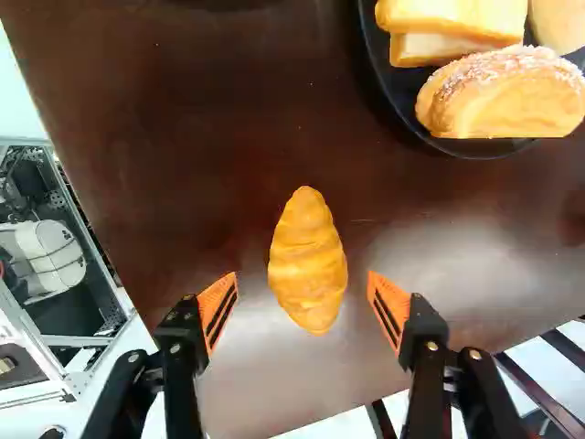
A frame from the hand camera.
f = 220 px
Seen from the camera, the black plate at column 411, row 118 lies at a depth of 0.178 m.
Pixel column 522, row 83 has a depth from the camera of 0.136 m.
The croissant at column 308, row 261 has a depth from the camera of 0.167 m.
When pixel column 473, row 208 and pixel column 411, row 144 are compared by camera distance, the farther is pixel column 473, row 208.
The depth at pixel column 335, row 27 is 0.159 m.
From the lens, pixel column 183, row 158 is about 0.167 m away.
The distance of the black plate at column 411, row 118 from the croissant at column 308, row 261 is about 0.143 m.
A straight line from pixel column 403, row 115 to pixel column 335, row 27 would be 0.082 m long.
